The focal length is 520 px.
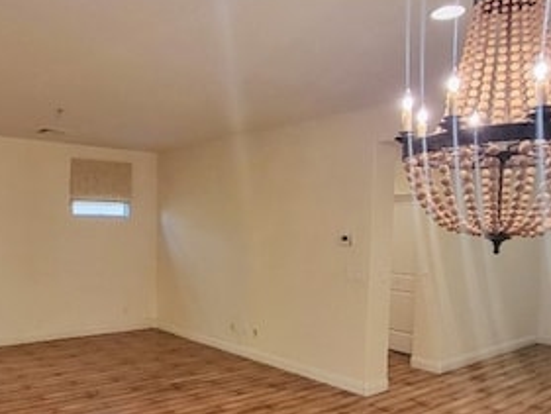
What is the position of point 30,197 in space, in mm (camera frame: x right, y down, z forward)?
(-3099, -110, 6153)

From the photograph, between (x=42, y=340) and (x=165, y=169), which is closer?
(x=42, y=340)

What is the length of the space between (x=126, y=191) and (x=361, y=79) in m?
4.09

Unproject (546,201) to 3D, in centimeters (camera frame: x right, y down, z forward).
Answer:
(88, 0, 189)

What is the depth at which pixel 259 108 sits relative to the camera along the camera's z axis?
15.9ft

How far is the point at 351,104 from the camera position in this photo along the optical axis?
15.6ft

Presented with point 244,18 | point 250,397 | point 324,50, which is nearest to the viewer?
point 244,18

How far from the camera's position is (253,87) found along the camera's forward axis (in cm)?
412

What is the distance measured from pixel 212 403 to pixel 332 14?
3.10 meters

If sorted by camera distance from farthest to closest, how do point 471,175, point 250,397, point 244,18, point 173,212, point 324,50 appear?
1. point 173,212
2. point 250,397
3. point 324,50
4. point 244,18
5. point 471,175

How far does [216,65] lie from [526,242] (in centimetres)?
528

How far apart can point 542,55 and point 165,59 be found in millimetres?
2299

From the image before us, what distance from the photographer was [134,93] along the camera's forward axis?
13.7 ft

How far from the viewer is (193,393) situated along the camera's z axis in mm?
4461

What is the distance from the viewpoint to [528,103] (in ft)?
5.84

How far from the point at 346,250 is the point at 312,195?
2.26 feet

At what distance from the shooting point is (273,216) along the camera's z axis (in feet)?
18.7

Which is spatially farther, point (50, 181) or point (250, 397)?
point (50, 181)

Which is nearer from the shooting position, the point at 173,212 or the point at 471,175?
the point at 471,175

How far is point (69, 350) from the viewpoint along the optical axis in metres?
5.79

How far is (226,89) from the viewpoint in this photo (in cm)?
414

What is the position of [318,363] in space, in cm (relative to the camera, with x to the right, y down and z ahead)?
(40, 159, 510)

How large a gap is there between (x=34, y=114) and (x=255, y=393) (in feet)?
11.1
